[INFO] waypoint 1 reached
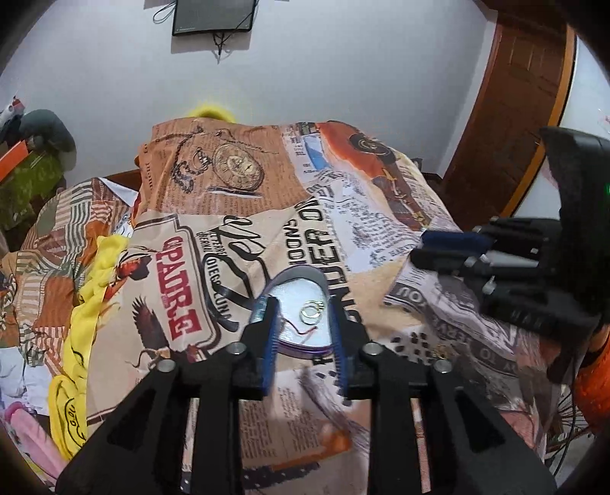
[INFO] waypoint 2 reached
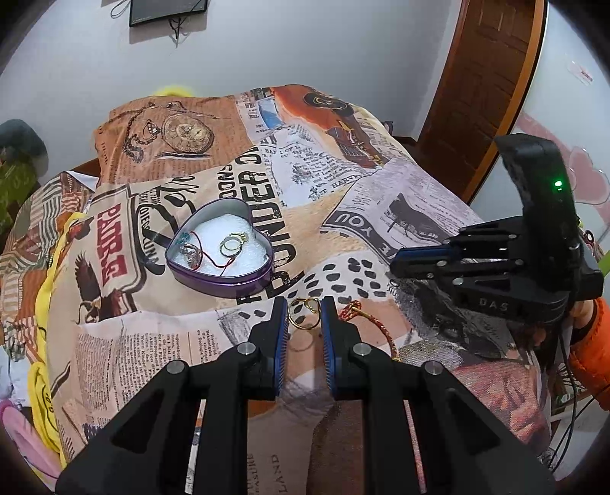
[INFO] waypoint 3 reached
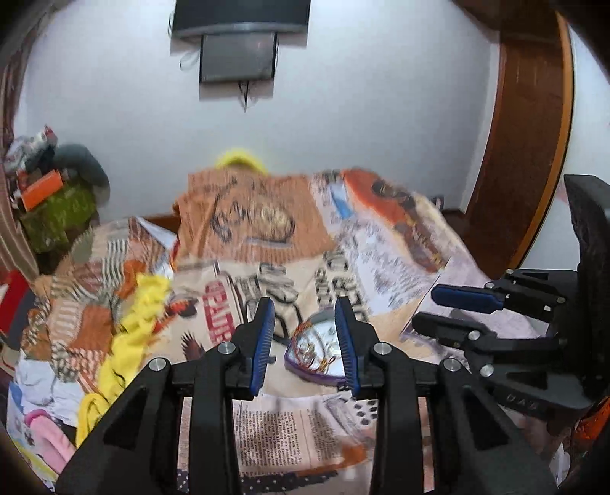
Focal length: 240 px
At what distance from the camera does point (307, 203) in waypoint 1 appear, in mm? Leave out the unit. 392
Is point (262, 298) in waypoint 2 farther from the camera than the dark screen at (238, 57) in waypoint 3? no
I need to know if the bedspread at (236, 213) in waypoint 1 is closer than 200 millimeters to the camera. no
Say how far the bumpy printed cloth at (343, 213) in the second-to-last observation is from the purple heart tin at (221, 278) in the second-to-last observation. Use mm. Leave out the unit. 143
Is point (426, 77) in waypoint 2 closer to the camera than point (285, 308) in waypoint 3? no
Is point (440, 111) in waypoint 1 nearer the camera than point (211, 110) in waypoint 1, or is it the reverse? point (211, 110) in waypoint 1
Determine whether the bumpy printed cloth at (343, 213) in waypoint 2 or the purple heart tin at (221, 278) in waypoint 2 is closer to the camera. purple heart tin
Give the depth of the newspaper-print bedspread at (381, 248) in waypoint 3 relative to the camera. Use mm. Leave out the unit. 472
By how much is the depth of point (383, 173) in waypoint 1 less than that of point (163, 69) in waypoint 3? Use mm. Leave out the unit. 225
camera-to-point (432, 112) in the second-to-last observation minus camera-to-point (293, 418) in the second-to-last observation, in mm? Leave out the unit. 1548
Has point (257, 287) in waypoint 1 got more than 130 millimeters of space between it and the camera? yes
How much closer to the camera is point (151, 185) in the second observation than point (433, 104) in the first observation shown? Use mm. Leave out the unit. 1066
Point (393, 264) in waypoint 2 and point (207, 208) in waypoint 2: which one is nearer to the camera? point (393, 264) in waypoint 2
